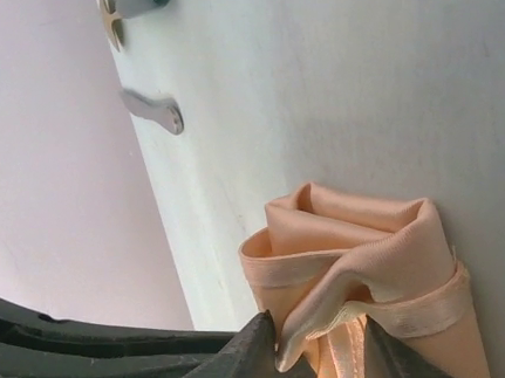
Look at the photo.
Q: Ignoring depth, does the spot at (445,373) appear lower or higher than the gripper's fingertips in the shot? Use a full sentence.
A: The spot at (445,373) is lower in the shot.
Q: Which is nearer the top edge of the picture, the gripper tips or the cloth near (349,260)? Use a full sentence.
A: The cloth near (349,260) is closer to the top edge than the gripper tips.
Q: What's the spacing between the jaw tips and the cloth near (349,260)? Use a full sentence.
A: The distance from the fingertips to the cloth is 4 cm.
